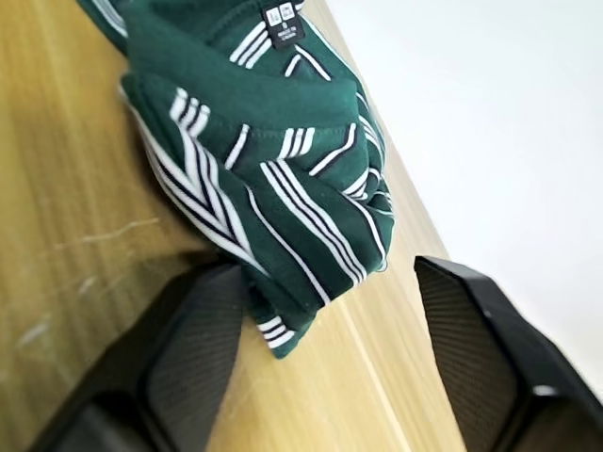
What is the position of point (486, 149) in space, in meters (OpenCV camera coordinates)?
(0.383, -0.198, 0.613)

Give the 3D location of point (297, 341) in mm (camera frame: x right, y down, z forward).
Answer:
(-4, 44, 126)

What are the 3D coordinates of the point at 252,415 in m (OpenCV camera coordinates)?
(-0.020, 0.064, 0.105)

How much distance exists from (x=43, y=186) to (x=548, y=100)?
763 millimetres

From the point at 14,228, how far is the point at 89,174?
0.082 feet

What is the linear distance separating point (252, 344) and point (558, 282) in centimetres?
72.1

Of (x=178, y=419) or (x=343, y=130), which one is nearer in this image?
(x=178, y=419)

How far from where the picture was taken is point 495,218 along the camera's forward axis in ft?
2.06

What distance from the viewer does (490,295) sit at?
6.7 centimetres

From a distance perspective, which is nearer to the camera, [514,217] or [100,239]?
[100,239]

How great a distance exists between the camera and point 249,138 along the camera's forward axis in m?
0.12

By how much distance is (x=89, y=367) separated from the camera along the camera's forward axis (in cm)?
7.5

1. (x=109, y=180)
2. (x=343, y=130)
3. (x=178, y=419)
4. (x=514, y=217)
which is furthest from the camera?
(x=514, y=217)

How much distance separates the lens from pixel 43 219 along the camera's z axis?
7.8cm

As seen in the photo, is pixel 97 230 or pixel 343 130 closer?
pixel 97 230

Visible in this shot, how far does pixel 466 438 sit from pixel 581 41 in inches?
30.26

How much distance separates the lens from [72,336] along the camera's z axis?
0.07 metres

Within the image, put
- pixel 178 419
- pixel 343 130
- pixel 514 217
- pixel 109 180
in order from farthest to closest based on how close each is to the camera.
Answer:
pixel 514 217 → pixel 343 130 → pixel 109 180 → pixel 178 419

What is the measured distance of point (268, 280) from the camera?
0.11 m

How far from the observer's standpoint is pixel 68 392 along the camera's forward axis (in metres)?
0.07

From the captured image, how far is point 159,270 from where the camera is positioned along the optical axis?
0.308 feet

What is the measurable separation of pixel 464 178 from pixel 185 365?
0.71 metres
